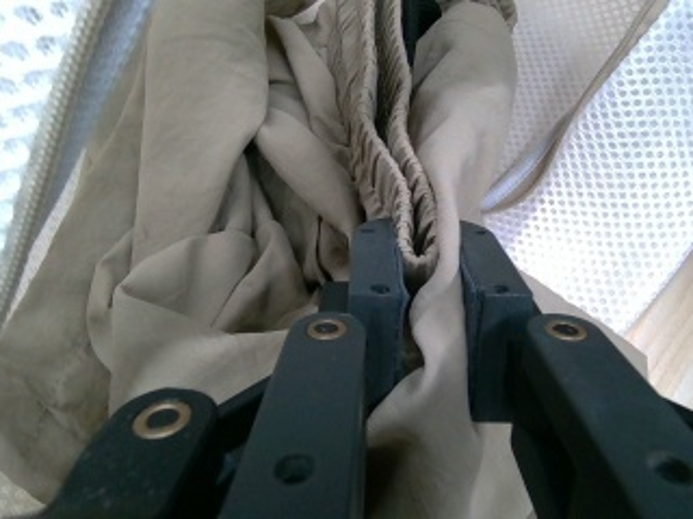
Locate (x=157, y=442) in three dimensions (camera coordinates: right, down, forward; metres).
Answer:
(-0.021, 0.021, 0.055)

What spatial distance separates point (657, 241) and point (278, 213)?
0.475ft

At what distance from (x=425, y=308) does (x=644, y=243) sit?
13.7cm

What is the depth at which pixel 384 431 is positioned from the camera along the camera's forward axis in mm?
76

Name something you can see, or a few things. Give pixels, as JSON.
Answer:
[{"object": "mesh bag", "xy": [633, 139]}]

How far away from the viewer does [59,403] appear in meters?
0.127

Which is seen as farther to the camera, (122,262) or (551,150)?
(551,150)

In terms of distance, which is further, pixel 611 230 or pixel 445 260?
pixel 611 230

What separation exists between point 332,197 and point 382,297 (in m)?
0.047

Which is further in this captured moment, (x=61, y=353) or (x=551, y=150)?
(x=551, y=150)

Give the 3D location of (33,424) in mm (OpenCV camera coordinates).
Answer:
(-78, 42, 125)

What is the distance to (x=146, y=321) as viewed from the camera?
0.107 metres

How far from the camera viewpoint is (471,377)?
3.15 inches

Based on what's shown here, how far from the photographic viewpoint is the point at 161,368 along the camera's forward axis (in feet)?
0.340

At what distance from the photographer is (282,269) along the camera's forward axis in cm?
12.8

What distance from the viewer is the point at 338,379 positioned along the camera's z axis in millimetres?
63

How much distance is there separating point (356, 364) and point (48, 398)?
0.335 feet

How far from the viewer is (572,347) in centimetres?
6.5
